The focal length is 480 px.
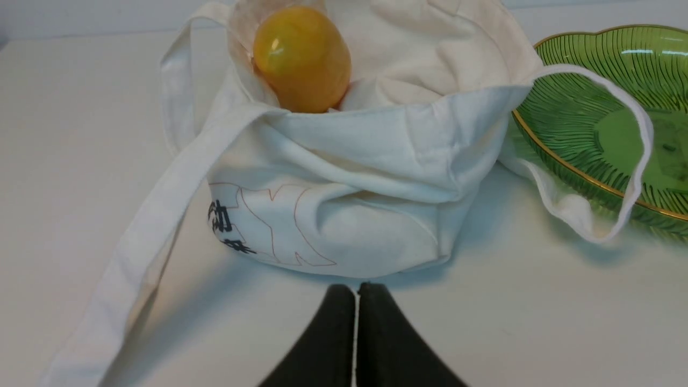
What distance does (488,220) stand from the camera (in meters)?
0.316

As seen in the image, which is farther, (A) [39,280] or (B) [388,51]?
(B) [388,51]

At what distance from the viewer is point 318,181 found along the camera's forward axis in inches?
9.83

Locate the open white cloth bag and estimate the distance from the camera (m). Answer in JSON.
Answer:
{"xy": [350, 183], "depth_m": 0.243}

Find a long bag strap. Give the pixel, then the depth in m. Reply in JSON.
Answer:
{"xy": [134, 242], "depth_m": 0.232}

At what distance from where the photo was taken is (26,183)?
1.141 feet

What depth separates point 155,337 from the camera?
0.258m

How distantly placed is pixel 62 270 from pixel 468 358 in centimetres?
23.8

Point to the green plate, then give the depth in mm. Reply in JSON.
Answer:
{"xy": [580, 107], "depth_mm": 373}

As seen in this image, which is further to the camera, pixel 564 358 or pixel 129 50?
pixel 129 50

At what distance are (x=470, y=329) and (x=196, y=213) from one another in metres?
0.188

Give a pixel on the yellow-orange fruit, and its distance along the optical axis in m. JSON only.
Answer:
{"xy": [301, 56], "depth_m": 0.317}

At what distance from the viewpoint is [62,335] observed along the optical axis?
0.260 m

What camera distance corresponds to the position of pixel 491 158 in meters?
0.258

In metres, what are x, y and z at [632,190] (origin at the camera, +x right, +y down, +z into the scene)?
(0.147, -0.005, 0.250)

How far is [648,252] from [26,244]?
0.383 m

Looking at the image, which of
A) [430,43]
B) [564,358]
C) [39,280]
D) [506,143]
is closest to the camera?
[564,358]

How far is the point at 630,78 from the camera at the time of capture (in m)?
0.409

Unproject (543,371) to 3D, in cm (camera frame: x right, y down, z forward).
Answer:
(9.7, 8.5, 24.0)

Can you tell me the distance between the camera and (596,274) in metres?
0.283

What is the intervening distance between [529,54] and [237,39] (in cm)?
18.3
